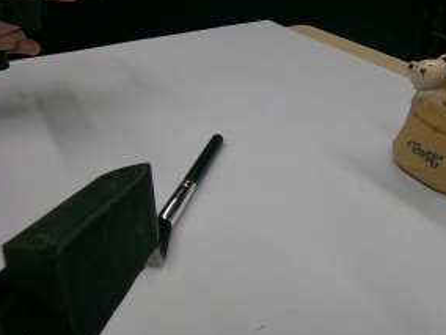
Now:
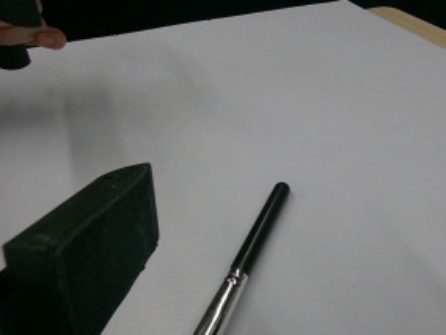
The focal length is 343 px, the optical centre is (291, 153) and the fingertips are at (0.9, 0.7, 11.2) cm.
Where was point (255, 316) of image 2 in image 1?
[202, 212]
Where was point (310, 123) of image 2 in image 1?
[238, 103]
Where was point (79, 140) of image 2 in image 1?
[55, 125]
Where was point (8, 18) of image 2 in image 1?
[19, 22]
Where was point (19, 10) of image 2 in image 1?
[27, 16]
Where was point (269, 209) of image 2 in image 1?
[208, 149]
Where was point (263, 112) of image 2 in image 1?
[202, 98]
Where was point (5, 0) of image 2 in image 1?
[19, 11]
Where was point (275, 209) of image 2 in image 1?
[213, 149]
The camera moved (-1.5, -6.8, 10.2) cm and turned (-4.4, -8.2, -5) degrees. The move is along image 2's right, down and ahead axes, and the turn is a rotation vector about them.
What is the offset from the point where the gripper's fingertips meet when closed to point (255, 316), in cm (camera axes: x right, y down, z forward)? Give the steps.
Match in image 1: (202, 212)
Lens distortion: small
Without the rotation = (202, 212) rotated by (4.4, 8.2, 5) degrees = (250, 178)
Parallax in y = 178 − 316 = -138 px
Pixels from centre = 178 − 153 = 25 px
Depth = (focal length × move down − pixels from centre × move ahead) / parallax = (343 × (-6.8) − 25 × 10.2) / (-138) = (-2332.4 − 255) / (-138) = -2587.4 / (-138) = 18.7 cm
Right of the camera = (x − centre x) × depth / focal length = (255 − 291) × 18.7 / 343 = -2.0 cm
Down from the camera = (y − centre y) × depth / focal length = (316 − 153) × 18.7 / 343 = 8.9 cm
From the fingertips = (right, down, depth) − fingertips = (-2.0, 8.9, 18.7) − (0.9, 0.7, 11.2) = (-2.9, 8.2, 7.5) cm
Between the fingers? no
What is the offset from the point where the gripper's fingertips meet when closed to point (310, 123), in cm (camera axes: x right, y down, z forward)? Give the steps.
Match in image 1: (238, 103)
Lens distortion: small
Without the rotation = (238, 103) rotated by (4.4, 8.2, 5) degrees = (293, 74)
Parallax in y = 74 − 123 = -49 px
Pixels from centre = 74 − 153 = -79 px
Depth = (focal length × move down − pixels from centre × move ahead) / parallax = (343 × (-6.8) − (-79) × 10.2) / (-49) = (-2332.4 − (-805.8)) / (-49) = -1526.6 / (-49) = 31.2 cm
Right of the camera = (x − centre x) × depth / focal length = (310 − 291) × 31.2 / 343 = 1.7 cm
Down from the camera = (y − centre y) × depth / focal length = (123 − 153) × 31.2 / 343 = -2.7 cm
From the fingertips = (right, down, depth) − fingertips = (1.7, -2.7, 31.2) − (0.9, 0.7, 11.2) = (0.8, -3.4, 20.0) cm
Between the fingers? no
